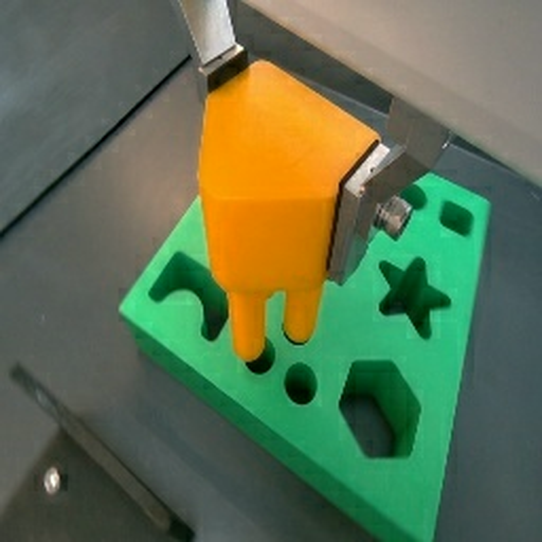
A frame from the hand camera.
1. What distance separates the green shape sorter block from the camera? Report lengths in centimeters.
26.1
